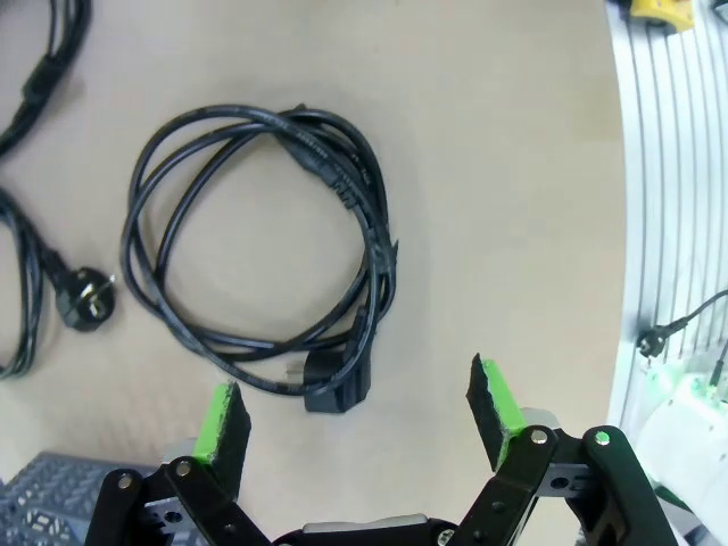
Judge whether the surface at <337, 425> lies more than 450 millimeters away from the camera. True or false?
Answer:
false
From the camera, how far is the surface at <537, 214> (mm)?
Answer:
Somewhere near 234 millimeters.
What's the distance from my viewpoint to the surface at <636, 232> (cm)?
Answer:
I'd say 38.6 centimeters.
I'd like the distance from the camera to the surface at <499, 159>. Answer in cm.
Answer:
Close to 22.5 centimeters.
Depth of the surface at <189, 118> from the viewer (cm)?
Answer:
Its depth is about 18.5 centimeters.
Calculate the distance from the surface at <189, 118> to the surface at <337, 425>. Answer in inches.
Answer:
~8.2 inches
